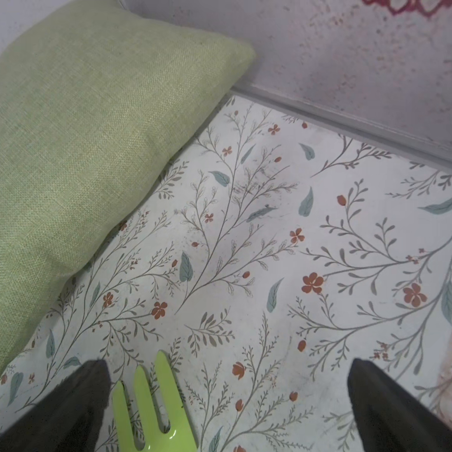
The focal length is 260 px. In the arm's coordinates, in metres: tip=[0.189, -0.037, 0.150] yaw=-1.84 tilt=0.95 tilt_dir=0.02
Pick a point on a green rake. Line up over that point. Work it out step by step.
Green rake: pixel (170, 449)
Spot straight below the gripper: (293, 366)
Error right in the picture ≈ -0.109 m
Error up in the picture ≈ -0.061 m
Picture right, in the arm's axes = (cos(yaw), sin(yaw)) = (cos(-1.84), sin(-1.84)) = (-0.266, -0.964)
Picture up, in the arm's axes = (-sin(yaw), cos(yaw)) = (0.964, -0.266)
Move = error right × picture right + error up × picture up = -0.109 × (-0.266, -0.964) + (-0.061) × (0.964, -0.266) = (-0.030, 0.121) m
Goal = tip + move = (0.189, -0.037) + (-0.030, 0.121) = (0.159, 0.084) m
Distance to move = √((-0.030)² + 0.121²) = 0.125 m
Lined up before moving (within 0.02 m)? 0.125 ≥ 0.02, so no
